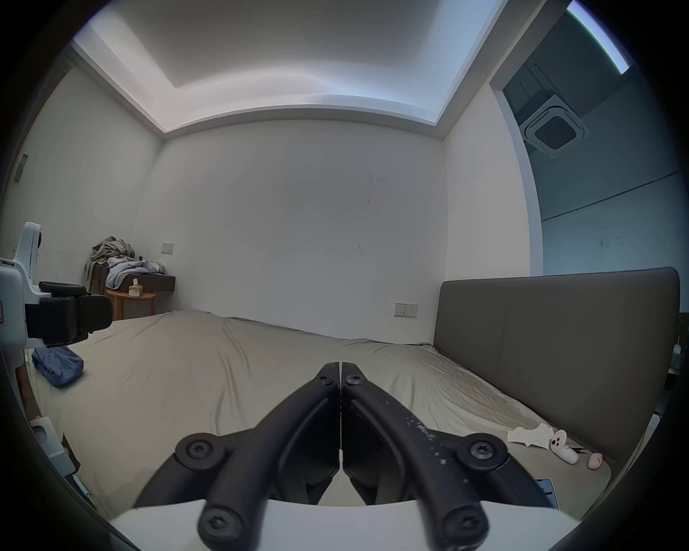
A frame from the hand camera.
**Question:** how far is the spot at (422, 186) from the spot at (299, 118) in real life
(in m)
**Answer:** 1.31

**Question:** Would you say the spot at (299, 118) sits under 3 m away from the camera?
**Answer:** yes

**Question:** camera distance: the spot at (291, 341) less than the spot at (273, 170)?
**Answer:** yes

**Question:** Which is closer to the camera if you compare the spot at (452, 285) and the spot at (251, 304)?
**Answer:** spot at (452, 285)

**Question:** distance camera the spot at (422, 186)
(in m)
**Answer:** 1.51

